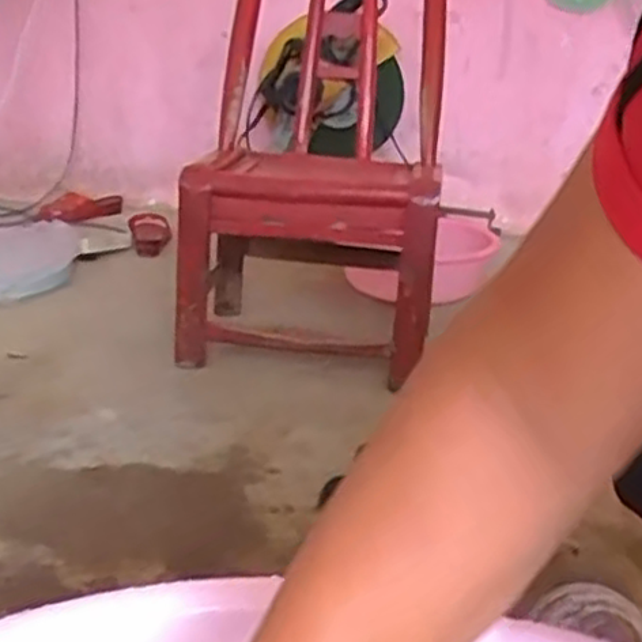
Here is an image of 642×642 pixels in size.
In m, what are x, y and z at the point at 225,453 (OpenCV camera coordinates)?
(-0.120, 0.166, 1.102)

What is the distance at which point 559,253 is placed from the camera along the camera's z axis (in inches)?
12.97

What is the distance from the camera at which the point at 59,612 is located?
0.49 metres

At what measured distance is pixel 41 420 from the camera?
114.1 cm

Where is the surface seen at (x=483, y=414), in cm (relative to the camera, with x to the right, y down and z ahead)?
(6.3, 3.6, 33.6)

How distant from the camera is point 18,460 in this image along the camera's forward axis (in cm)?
105.4

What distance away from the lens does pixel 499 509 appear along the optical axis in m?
0.34

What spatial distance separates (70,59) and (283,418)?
52.29 inches

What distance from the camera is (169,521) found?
36.74 inches

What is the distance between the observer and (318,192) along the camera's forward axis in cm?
121.7

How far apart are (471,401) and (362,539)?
6.9 centimetres

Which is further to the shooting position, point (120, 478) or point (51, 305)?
point (51, 305)

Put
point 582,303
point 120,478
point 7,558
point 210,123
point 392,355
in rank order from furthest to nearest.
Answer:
point 210,123
point 392,355
point 120,478
point 7,558
point 582,303

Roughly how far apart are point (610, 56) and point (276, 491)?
129.9 cm

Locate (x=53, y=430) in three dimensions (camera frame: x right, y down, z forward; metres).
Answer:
(-0.341, 0.140, 1.123)

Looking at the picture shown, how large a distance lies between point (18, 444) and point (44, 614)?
2.092ft

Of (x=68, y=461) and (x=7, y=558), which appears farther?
(x=68, y=461)

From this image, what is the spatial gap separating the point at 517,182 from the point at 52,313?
3.439ft

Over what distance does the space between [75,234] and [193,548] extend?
106.0cm

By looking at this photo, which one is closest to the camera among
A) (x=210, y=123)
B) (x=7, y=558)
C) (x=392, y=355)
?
(x=7, y=558)

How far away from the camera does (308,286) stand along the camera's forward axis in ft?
5.44

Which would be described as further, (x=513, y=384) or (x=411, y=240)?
(x=411, y=240)

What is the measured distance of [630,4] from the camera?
71.40 inches
